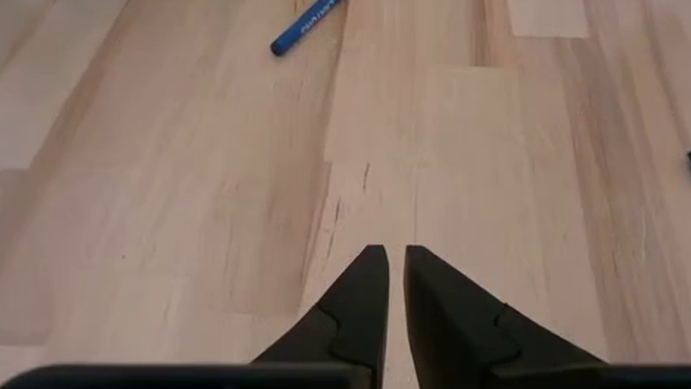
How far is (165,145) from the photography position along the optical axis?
0.754ft

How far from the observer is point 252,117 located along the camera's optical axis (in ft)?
0.77

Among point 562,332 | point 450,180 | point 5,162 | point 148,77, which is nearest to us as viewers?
point 562,332

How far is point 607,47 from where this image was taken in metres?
0.25

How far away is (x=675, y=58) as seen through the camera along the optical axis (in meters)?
0.24

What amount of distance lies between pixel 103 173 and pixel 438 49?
7.03 inches

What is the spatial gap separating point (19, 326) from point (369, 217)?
14.1 centimetres

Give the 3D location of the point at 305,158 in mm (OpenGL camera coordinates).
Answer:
(-18, 17, -220)

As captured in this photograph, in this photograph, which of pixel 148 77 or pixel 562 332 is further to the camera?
pixel 148 77

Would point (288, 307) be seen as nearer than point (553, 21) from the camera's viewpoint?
Yes

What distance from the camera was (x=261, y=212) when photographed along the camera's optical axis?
0.674 feet

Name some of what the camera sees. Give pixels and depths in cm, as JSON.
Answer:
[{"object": "blue stick", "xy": [316, 13], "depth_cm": 26.9}]

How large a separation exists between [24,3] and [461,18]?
27.4 centimetres

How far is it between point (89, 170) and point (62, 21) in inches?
4.96

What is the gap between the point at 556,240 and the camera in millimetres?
188

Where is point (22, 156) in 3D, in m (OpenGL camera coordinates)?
(-0.156, 0.018, -0.232)

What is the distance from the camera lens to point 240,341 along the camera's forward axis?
0.18 m

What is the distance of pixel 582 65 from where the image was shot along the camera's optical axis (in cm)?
24.0
